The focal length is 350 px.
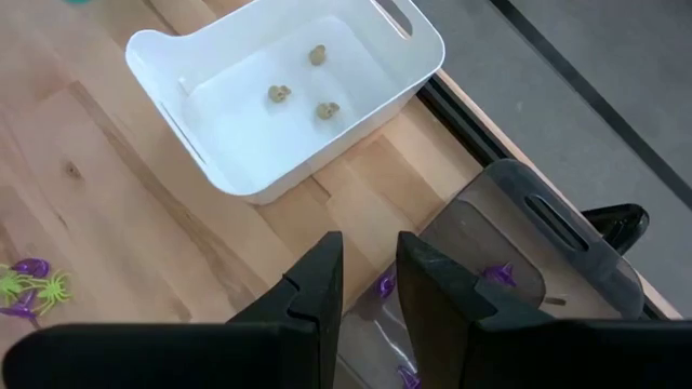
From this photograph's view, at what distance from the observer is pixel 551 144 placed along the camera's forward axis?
132.4 centimetres

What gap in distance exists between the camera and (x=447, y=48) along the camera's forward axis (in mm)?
1370

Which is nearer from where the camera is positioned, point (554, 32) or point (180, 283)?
point (180, 283)

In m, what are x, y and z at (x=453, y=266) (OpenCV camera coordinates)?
(0.025, 0.017, 0.081)

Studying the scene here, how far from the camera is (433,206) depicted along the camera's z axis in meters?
0.312

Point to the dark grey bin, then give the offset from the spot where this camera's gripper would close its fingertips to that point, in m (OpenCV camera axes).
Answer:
(508, 259), offset (0.134, 0.041, 0.198)

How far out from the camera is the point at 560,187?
128.6 centimetres

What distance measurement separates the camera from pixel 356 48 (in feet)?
1.090

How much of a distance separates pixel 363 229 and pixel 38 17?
1.124 feet

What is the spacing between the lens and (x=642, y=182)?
1334 millimetres

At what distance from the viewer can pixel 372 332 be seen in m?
0.281

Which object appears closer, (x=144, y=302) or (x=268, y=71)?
(x=144, y=302)

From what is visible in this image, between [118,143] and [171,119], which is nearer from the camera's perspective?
[171,119]

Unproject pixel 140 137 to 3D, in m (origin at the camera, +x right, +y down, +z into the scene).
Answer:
(-0.173, -0.046, 0.294)

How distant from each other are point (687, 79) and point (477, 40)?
0.934 meters

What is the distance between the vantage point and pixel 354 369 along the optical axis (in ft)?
0.897

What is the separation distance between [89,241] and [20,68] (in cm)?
16.5

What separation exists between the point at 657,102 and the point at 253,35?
1.795 meters
